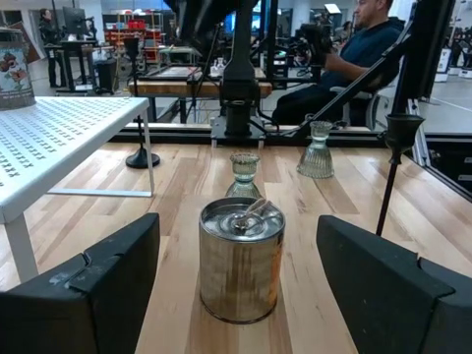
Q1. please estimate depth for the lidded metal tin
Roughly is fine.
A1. I'd say 26 centimeters.

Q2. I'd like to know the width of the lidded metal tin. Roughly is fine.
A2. About 7 centimeters across.

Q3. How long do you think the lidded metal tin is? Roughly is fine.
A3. I make the lidded metal tin about 11 centimeters.

